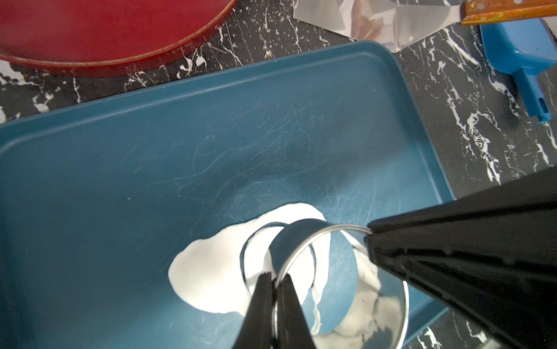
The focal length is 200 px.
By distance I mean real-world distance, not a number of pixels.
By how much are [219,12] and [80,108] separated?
14.2 cm

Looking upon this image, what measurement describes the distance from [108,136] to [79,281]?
0.324 ft

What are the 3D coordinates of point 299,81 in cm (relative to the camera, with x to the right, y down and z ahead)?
(2.0, -8.7, 20.0)

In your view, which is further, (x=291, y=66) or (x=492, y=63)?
(x=492, y=63)

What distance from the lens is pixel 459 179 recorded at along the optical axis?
242mm

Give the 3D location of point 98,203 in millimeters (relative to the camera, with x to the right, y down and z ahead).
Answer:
(-133, 20, 147)

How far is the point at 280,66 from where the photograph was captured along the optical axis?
0.194 meters

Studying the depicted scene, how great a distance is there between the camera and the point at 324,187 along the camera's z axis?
19.0cm

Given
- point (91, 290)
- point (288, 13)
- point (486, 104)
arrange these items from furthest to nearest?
point (486, 104), point (288, 13), point (91, 290)

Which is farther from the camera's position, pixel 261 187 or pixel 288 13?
pixel 288 13

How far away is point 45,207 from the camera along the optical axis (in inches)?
5.49

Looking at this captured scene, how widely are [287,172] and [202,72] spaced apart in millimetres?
116

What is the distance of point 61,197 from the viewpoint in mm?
142

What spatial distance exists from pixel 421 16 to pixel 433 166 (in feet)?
0.624

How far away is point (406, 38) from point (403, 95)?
8.1 centimetres

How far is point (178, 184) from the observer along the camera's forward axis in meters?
0.161

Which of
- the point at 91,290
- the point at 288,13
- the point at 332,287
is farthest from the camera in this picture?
the point at 288,13

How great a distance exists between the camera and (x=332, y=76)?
8.28 inches

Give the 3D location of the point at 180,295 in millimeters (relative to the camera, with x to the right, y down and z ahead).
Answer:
(-74, 84, 151)

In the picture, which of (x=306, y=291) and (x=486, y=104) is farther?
(x=486, y=104)

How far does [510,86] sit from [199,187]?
433 millimetres

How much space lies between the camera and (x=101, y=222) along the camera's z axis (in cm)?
14.6

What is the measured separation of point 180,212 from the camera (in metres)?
0.159
